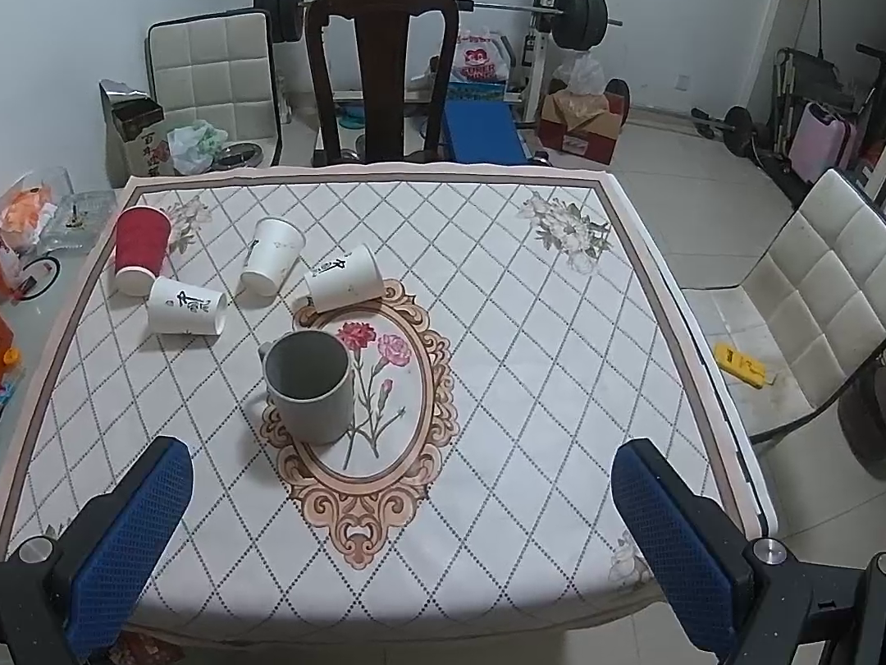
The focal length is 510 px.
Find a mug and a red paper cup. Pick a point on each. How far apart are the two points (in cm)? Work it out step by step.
Mug: at (306, 367), depth ≈ 49.4 cm
Red paper cup: at (142, 226), depth ≈ 63.9 cm
Offset across the image ≈ 31.6 cm
Depth offset = 63.9 - 49.4 = 14.5 cm
Total distance = √(offset across the image² + depth offset²) = √(31.6² + 14.5²) = 34.8 cm
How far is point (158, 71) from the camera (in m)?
1.33
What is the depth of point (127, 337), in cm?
59.8
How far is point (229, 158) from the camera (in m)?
1.40
